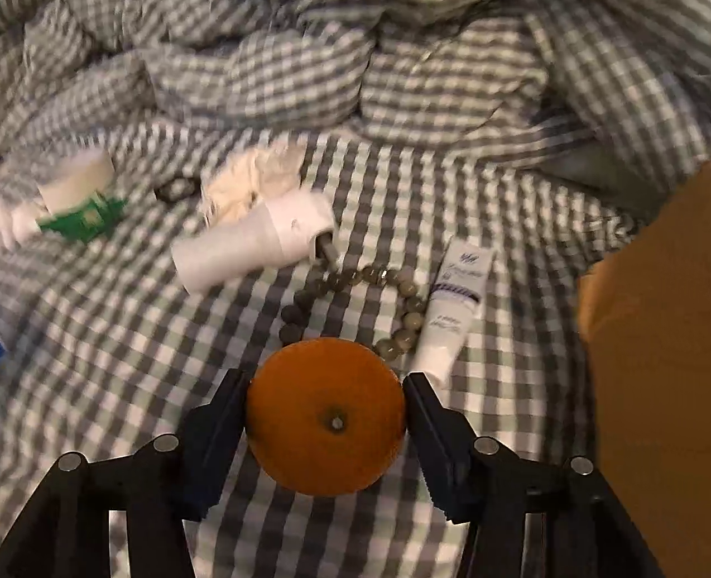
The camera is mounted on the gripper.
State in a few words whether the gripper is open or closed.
Closed around an object
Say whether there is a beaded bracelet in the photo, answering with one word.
Yes
Does point [457, 120] appear closer to the camera than the white bottle at [249, 249] in this picture? True or false?
False.
What is the Euclidean distance between point [270, 534] and the white bottle at [249, 249], in cm?
15.3 centimeters.
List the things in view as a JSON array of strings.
["orange fruit", "black gripper fingers", "beaded bracelet", "white tube", "white bottle with a dark nozzle", "crumpled cream-coloured cloth or tissue", "small black object", "white and green object", "brown cardboard-like object", "checkered bedding"]
Give the depth of point [499, 428] relative to the camera. Answer in cm.
16.0 centimeters.
